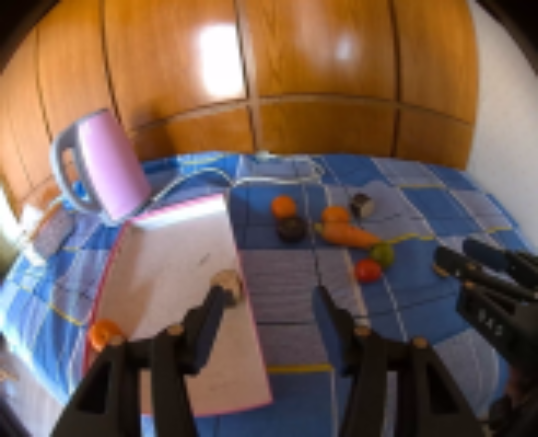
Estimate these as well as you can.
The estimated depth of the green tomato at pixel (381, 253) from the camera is 212 millimeters.
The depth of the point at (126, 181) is 331 millimeters.
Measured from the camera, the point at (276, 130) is 463 millimeters away.
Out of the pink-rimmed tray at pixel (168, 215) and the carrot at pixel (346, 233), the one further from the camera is the pink-rimmed tray.
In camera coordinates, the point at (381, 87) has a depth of 363 millimeters.
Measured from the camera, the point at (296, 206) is 325 millimeters away.
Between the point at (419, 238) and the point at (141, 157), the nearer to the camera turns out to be the point at (419, 238).
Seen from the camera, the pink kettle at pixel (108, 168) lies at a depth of 290 millimeters.
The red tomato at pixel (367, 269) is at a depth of 203 millimeters.
